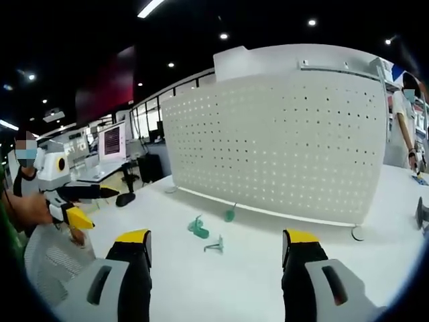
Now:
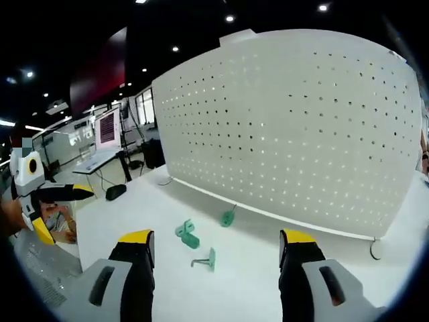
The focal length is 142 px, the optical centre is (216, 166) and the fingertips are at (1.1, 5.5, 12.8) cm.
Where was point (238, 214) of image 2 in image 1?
[237, 212]
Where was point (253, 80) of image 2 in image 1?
[246, 108]
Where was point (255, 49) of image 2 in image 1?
[249, 83]
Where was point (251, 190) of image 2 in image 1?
[247, 192]
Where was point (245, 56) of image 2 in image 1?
[242, 87]
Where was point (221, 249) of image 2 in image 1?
[227, 238]
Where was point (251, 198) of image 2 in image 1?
[247, 198]
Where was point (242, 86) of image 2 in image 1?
[238, 112]
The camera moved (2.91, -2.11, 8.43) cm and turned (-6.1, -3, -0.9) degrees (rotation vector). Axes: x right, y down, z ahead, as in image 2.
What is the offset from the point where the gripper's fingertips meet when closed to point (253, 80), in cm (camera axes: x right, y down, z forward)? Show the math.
Same point in image 1: (246, 108)
Lens distortion: too large to triangulate
Depth by eye ≈ 21.0 cm
Right of the camera ≈ 6.3 cm
Down from the camera ≈ -14.9 cm
From the fingertips = (right, down, depth) - fingertips = (6.3, -14.9, 21.0) - (1.1, 5.5, 12.8) = (5.2, -20.4, 8.2) cm
Is that point where the fingertips would close? no
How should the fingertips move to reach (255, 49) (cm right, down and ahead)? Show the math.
Same point in image 1: (249, 83)
Lens distortion: too large to triangulate
Depth by eye ≈ 17.8 cm
Right of the camera ≈ 6.6 cm
Down from the camera ≈ -20.2 cm
From the fingertips = (right, down, depth) - fingertips = (6.6, -20.2, 17.8) - (1.1, 5.5, 12.8) = (5.5, -25.7, 5.0) cm
Is that point where the fingertips would close? no
